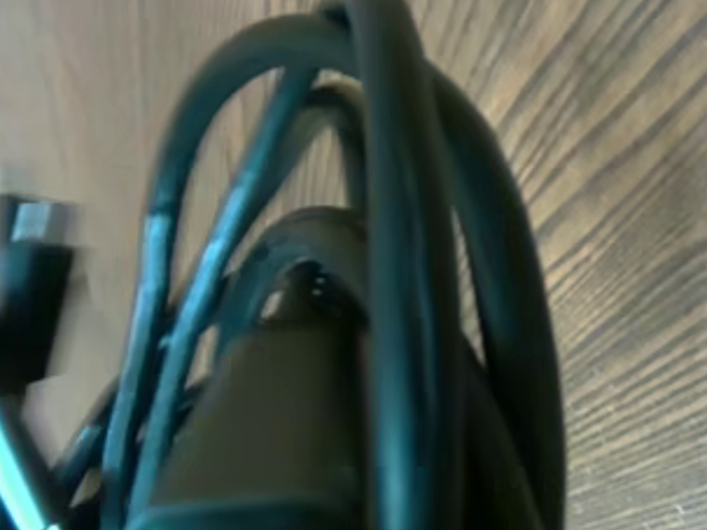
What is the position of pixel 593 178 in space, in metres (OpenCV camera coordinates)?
(0.065, -0.023, 0.198)

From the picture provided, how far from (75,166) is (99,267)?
16.0 cm

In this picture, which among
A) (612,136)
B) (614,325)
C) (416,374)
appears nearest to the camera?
(416,374)

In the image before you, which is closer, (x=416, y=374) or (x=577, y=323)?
(x=416, y=374)

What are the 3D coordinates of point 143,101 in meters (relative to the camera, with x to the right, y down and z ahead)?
(-0.123, -0.098, 0.489)

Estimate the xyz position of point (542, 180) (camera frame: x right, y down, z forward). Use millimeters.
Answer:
(55, -25, 216)

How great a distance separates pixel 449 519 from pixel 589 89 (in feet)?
0.473

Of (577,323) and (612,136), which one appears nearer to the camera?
(612,136)

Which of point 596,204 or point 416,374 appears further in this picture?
point 596,204

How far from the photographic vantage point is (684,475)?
0.703ft

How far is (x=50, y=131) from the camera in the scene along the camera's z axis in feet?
2.459

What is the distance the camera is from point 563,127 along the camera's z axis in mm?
200

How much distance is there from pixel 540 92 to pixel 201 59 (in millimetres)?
229

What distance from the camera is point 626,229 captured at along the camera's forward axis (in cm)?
19.5

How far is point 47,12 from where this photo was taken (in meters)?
0.583

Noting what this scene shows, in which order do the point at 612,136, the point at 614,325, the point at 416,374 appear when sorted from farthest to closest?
the point at 614,325 > the point at 612,136 > the point at 416,374

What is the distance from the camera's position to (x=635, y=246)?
194 millimetres

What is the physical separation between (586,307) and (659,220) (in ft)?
0.146

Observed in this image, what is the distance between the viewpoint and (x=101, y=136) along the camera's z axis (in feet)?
2.008

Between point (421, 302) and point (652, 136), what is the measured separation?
0.124 metres

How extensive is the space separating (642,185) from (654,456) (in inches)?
3.58

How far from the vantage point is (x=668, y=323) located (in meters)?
0.195

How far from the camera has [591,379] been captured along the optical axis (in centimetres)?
23.4
